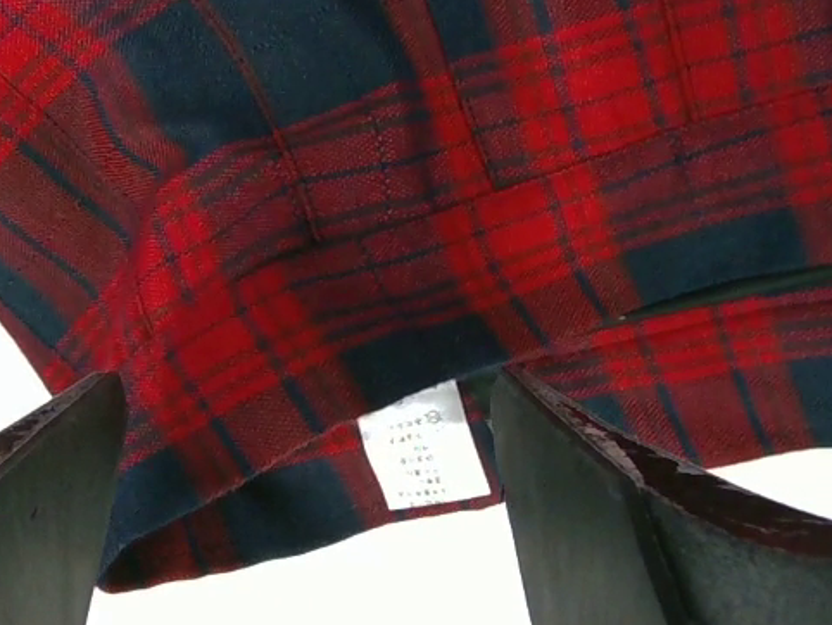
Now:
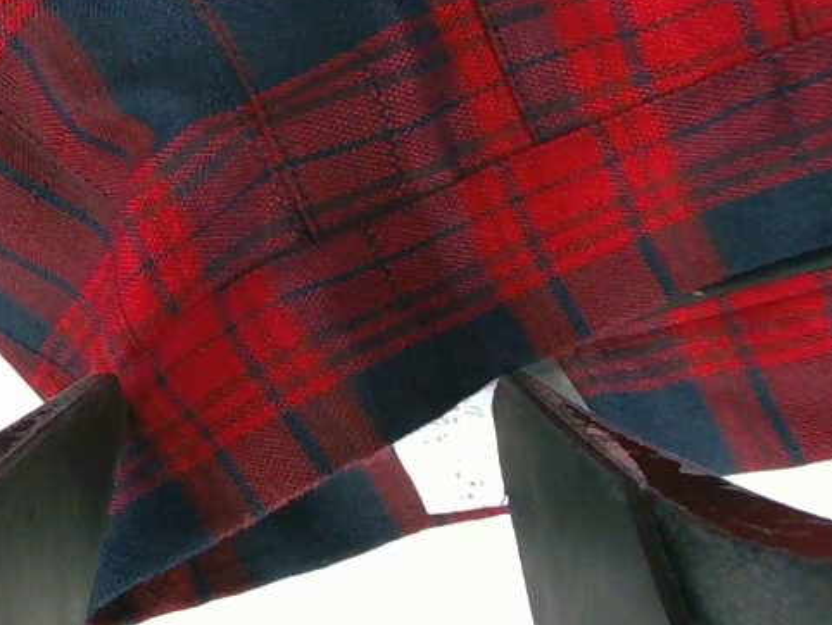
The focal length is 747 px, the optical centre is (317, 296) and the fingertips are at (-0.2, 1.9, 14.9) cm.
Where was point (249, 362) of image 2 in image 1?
[255, 338]
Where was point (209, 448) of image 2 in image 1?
[205, 416]
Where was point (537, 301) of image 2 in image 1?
[501, 313]
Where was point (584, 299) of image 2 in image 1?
[531, 315]
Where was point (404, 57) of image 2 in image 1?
[398, 108]
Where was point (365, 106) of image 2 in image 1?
[365, 142]
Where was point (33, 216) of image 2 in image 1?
[74, 220]
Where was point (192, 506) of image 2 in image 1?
[186, 471]
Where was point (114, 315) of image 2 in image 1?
[133, 303]
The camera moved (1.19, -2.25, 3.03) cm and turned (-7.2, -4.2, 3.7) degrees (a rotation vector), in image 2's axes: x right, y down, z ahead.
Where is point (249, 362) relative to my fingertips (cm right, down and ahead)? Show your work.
Match in image 1: (255, 338)
Lens distortion: small
With the camera's turn undone = (255, 338) rotated by (7.2, 4.2, -3.7) degrees = (310, 246)
Shift in y = 246 − 362 = -116 px
Pixels from centre = 246 − 296 = -50 px
Depth = (focal length × move down − pixels from centre × move ahead) ÷ shift = (747 × (-2.25) − (-50) × 3.03) ÷ (-116) = (-1680.75 − (-151.5)) ÷ (-116) = -1529.25 ÷ (-116) = 13.2 cm
Right of the camera = (x − centre x) × depth ÷ focal length = (249 − 317) × 13.2 ÷ 747 = -1.2 cm
Down from the camera = (y − centre y) × depth ÷ focal length = (362 − 296) × 13.2 ÷ 747 = 1.2 cm
From the fingertips = (right, down, depth) − fingertips = (-1.2, 1.2, 13.2) − (-0.2, 1.9, 14.9) = (-1.0, -0.7, -1.7) cm
If I closed now, would that point be between the fingertips? maybe
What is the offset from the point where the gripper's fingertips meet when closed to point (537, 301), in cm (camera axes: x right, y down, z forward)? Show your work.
Match in image 1: (501, 313)
Lens distortion: small
With the camera's turn undone = (501, 313) rotated by (7.2, 4.2, -3.7) degrees = (559, 204)
Shift in y = 204 − 301 = -97 px
Pixels from centre = 204 − 296 = -92 px
Depth = (focal length × move down − pixels from centre × move ahead) ÷ shift = (747 × (-2.25) − (-92) × 3.03) ÷ (-97) = (-1680.75 − (-278.76)) ÷ (-97) = -1401.99 ÷ (-97) = 14.5 cm
Right of the camera = (x − centre x) × depth ÷ focal length = (537 − 317) × 14.5 ÷ 747 = 4.3 cm
Down from the camera = (y − centre y) × depth ÷ focal length = (301 − 296) × 14.5 ÷ 747 = 0.1 cm
From the fingertips = (right, down, depth) − fingertips = (4.3, 0.1, 14.5) − (-0.2, 1.9, 14.9) = (4.5, -1.8, -0.4) cm
If I closed now, would that point be between the fingertips? maybe
